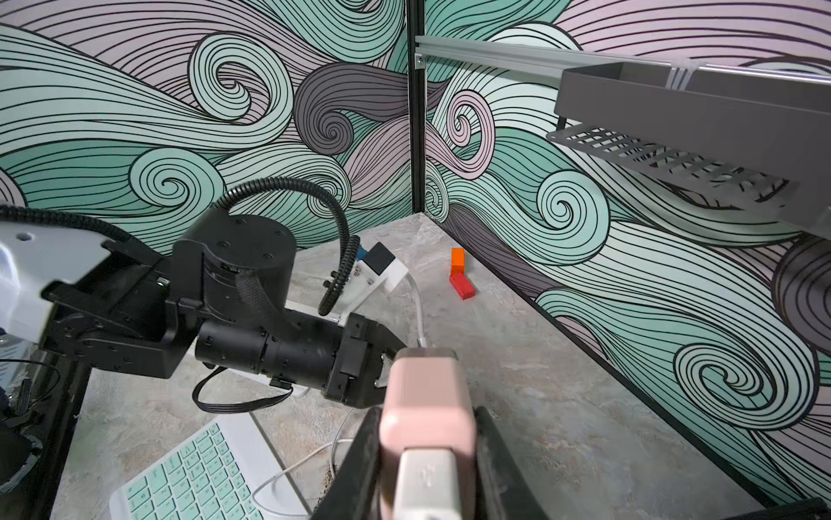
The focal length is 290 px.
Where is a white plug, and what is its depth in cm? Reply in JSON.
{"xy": [428, 499], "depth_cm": 6.5}
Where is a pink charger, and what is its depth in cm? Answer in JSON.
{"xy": [428, 408], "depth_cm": 8.1}
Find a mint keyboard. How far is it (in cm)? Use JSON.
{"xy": [194, 486], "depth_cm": 35.2}
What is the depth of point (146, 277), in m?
0.222
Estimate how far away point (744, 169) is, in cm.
19.8
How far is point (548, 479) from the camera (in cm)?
35.9
